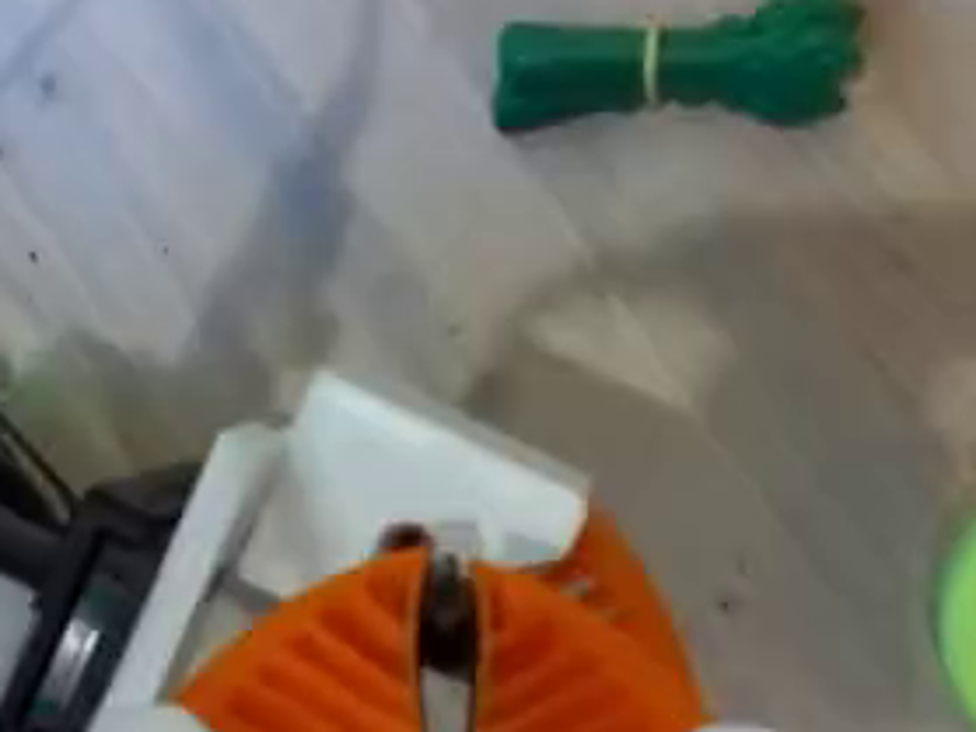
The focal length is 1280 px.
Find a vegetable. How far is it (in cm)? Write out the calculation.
Location: (680, 64)
Edges: (492, 91), (861, 53)
Apparent size = sqrt((861 - 492)**2 + (91 - 53)**2) = 371 px
True size ~ 9.6 cm
Distance from the camera = focal length * true size / apparent size = 1280 * 9.6 / 371 = 33.1 cm
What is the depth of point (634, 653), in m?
0.153
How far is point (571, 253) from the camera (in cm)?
37.6
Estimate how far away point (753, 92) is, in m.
0.338
